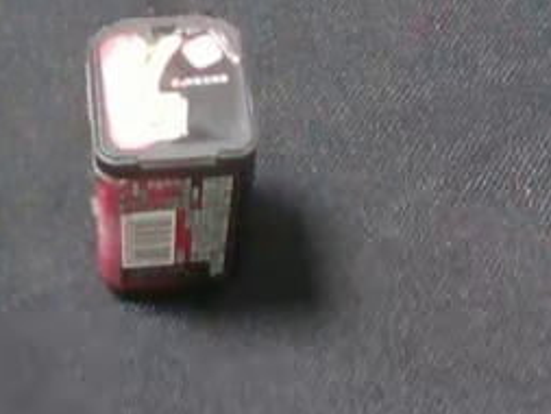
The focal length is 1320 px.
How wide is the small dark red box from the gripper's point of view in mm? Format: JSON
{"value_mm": 42}
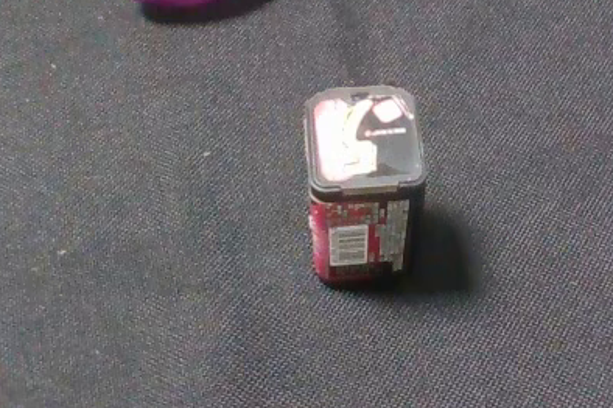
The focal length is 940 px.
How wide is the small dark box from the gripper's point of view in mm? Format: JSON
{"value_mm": 42}
